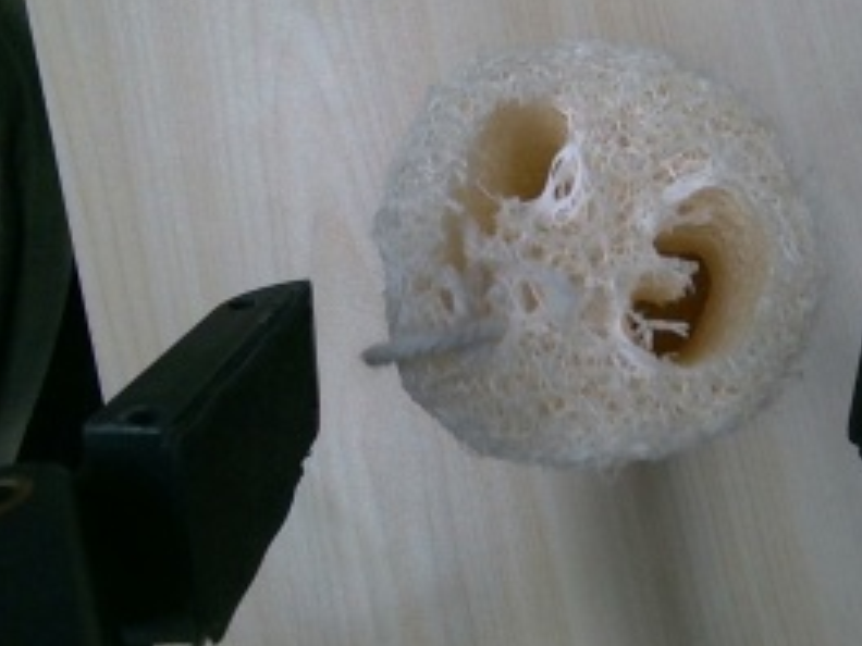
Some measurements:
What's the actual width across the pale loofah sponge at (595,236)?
0.057 m

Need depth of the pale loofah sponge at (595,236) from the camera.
0.092 m

